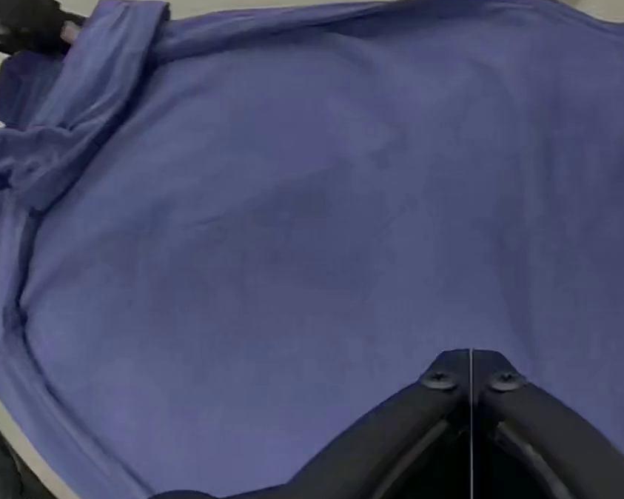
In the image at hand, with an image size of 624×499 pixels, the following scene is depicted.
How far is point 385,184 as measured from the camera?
20.9cm

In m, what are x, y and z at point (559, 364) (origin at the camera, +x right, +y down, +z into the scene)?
(0.100, 0.054, 0.154)

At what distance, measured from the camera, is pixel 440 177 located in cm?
19.7

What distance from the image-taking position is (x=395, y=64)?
0.740ft

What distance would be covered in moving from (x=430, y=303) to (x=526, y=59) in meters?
0.144

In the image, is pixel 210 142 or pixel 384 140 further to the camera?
pixel 210 142

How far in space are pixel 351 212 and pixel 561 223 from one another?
10.3 centimetres

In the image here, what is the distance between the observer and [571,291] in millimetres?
160

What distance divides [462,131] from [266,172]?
109 mm

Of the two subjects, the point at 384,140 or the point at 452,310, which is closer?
the point at 452,310

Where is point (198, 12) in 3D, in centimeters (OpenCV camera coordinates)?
(-10.8, -18.5, 31.3)

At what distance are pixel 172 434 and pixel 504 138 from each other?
23.1 cm

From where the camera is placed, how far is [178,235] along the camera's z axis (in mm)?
245

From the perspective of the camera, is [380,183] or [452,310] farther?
[380,183]

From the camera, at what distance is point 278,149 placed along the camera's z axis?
0.777 feet

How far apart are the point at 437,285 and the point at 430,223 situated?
3.0 cm

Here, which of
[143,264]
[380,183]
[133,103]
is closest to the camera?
[380,183]

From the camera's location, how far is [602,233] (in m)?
0.160

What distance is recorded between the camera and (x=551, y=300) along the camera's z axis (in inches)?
6.42

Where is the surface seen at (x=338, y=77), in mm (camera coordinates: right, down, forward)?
(12, -101, 238)

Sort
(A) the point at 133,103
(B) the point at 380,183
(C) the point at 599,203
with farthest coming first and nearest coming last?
(A) the point at 133,103 > (B) the point at 380,183 > (C) the point at 599,203

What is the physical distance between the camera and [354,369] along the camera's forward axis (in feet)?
0.620

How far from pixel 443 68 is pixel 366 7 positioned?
74 millimetres
